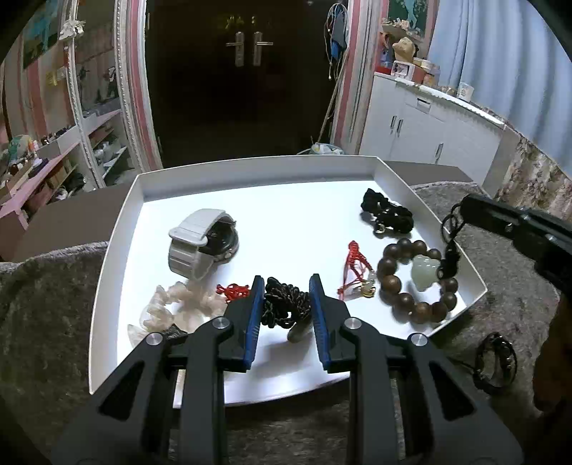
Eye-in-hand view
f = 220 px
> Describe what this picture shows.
A black gripper reaches over a white tray holding a watch, bracelets and other small accessories, set on a grey patterned cloth in a room with a white cabinet and a blue curtain behind.
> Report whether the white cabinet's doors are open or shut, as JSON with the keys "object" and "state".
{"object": "white cabinet doors", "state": "shut"}
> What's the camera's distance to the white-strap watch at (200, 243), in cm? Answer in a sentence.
I'd say 13.5cm.
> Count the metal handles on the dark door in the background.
Two handles
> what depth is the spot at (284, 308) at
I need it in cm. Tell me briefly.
11.9cm, roughly.
